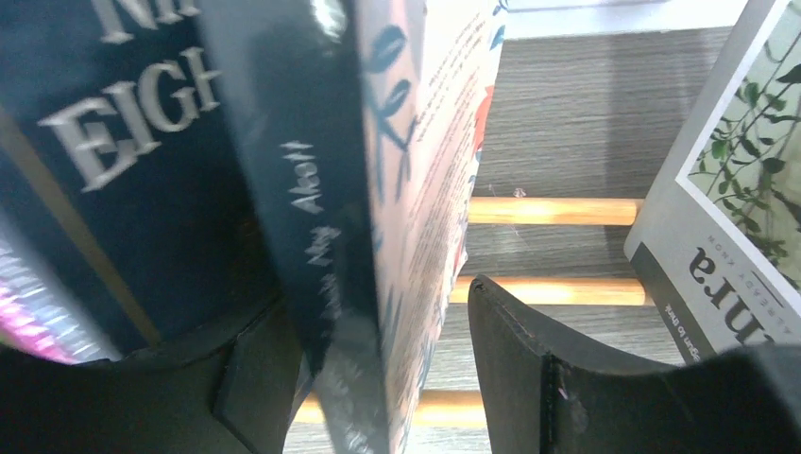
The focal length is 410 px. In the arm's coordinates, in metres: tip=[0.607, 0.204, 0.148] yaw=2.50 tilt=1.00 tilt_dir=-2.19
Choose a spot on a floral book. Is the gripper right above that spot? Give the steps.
Floral book: pixel (713, 241)
Going straight down, the gripper lands at: (387, 281)
Error right in the picture ≈ 0.142 m
Error up in the picture ≈ 0.017 m
Picture right, in the arm's axes = (cos(yaw), sin(yaw)) = (cos(2.50), sin(2.50)) = (-0.801, 0.598)
Picture up, in the arm's axes = (-sin(yaw), cos(yaw)) = (-0.598, -0.801)
Move = error right × picture right + error up × picture up = 0.142 × (-0.801, 0.598) + 0.017 × (-0.598, -0.801) = (-0.124, 0.071) m
Target = tip + move = (0.607, 0.204) + (-0.124, 0.071) = (0.483, 0.275) m
Distance to move = √((-0.124)² + 0.071²) = 0.143 m
Lined up (within 0.02 m)? 0.143 ≥ 0.02, so no
